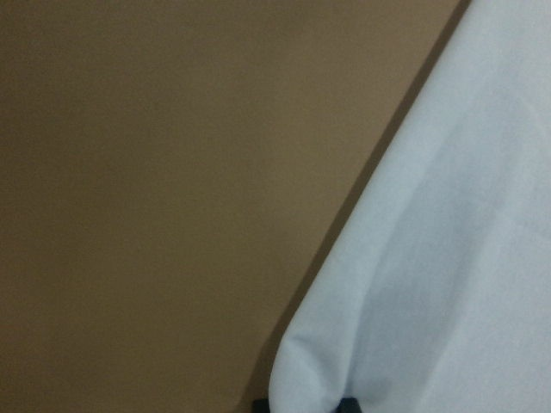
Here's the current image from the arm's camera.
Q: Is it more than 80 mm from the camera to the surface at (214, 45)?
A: yes
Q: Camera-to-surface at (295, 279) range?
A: 157 mm
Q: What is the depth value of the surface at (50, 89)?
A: 166 mm
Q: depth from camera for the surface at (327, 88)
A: 166 mm
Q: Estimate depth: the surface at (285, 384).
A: 149 mm
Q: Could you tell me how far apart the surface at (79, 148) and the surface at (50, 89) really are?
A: 29 mm
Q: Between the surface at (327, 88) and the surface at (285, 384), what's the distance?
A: 118 mm
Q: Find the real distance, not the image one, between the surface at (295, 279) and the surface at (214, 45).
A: 103 mm
